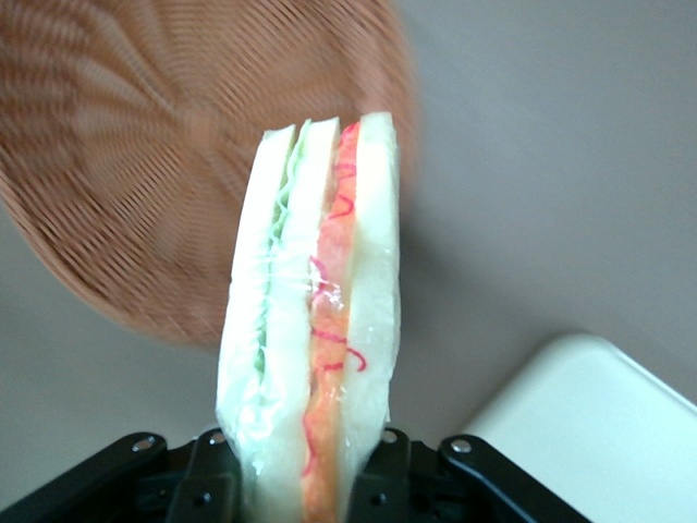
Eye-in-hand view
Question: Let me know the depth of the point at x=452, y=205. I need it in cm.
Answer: 29.5 cm.

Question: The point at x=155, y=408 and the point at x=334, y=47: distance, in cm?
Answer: About 33.3 cm apart.

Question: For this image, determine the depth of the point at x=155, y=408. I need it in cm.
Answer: It's roughly 37.8 cm from the lens.

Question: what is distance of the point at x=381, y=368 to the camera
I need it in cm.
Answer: It's 10.6 cm away.

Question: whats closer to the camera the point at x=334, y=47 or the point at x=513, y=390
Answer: Going with the point at x=334, y=47.

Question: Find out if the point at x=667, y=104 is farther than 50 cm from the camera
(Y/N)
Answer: N

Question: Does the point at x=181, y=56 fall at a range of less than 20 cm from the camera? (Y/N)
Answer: N

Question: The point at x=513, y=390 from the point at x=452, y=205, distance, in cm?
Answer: The distance is about 14.7 cm.

